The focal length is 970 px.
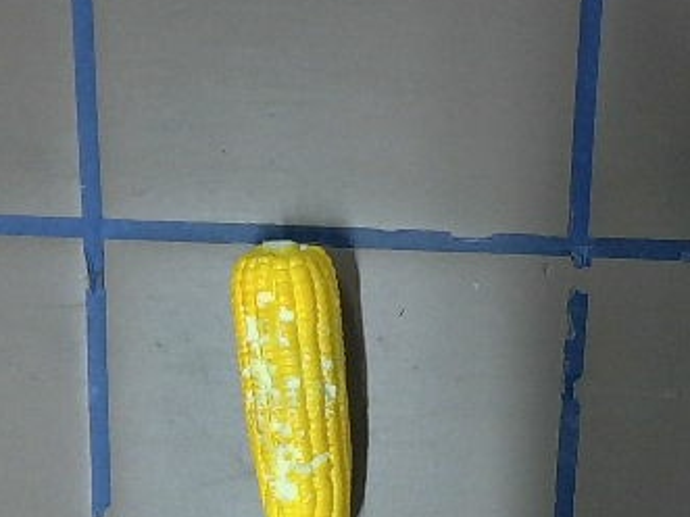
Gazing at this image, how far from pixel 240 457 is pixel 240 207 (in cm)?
12.8

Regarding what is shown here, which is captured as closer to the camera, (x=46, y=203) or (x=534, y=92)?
(x=534, y=92)

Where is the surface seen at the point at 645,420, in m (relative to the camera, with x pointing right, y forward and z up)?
(0.149, 0.466, -0.080)

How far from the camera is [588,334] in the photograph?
0.464 metres

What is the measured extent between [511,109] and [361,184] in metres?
0.080

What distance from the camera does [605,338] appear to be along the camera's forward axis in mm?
463

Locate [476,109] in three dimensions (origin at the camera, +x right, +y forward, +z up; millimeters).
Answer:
(62, 456, 70)

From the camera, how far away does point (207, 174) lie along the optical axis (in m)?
0.476

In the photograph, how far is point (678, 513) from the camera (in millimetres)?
471

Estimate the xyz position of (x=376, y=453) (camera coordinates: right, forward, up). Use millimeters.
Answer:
(16, 486, -99)

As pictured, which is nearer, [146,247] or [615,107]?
[615,107]

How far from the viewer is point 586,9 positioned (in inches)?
17.44

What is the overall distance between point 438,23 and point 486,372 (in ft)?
0.552

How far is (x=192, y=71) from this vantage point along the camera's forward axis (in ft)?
1.541

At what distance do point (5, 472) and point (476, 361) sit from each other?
0.250 metres

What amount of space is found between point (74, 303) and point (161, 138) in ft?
0.309

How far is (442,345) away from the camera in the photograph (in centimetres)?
47.4

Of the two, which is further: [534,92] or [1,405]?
[1,405]

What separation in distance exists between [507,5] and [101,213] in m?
0.219

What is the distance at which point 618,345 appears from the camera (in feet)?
1.519

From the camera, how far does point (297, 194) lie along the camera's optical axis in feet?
1.550
